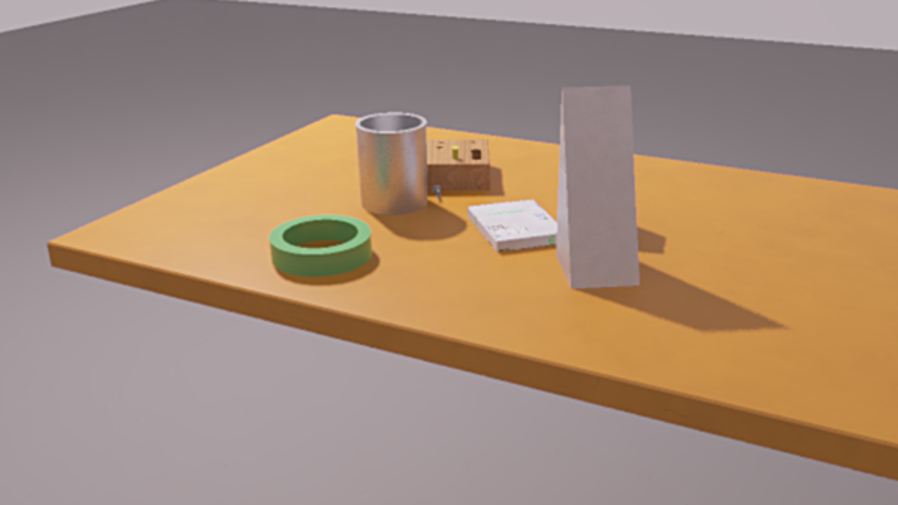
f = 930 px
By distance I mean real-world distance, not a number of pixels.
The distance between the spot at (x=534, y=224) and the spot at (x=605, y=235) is 0.123 metres.
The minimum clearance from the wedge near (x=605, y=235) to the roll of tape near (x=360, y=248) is 0.185 metres.
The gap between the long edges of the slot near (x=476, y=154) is 0.013 metres.
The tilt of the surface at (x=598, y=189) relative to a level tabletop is 66°.
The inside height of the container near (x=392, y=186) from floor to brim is 0.088 metres.
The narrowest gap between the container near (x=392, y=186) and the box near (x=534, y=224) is 0.059 metres.
